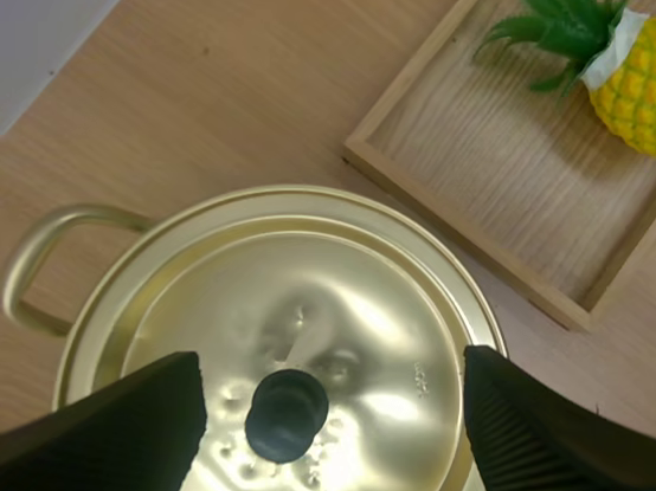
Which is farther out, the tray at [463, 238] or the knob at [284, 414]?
tray

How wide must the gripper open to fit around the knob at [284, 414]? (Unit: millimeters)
24

